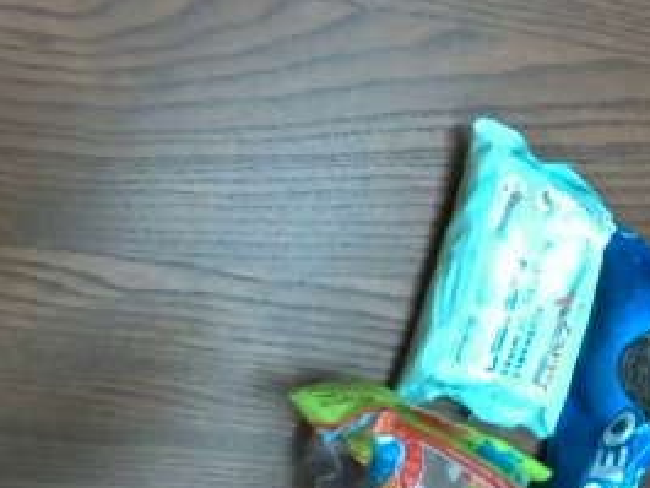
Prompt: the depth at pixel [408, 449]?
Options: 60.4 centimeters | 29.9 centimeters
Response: 29.9 centimeters

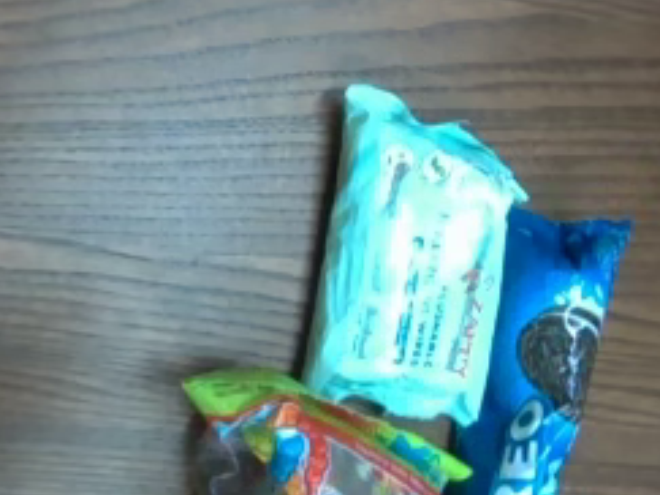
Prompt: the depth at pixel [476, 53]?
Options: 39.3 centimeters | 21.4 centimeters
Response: 39.3 centimeters

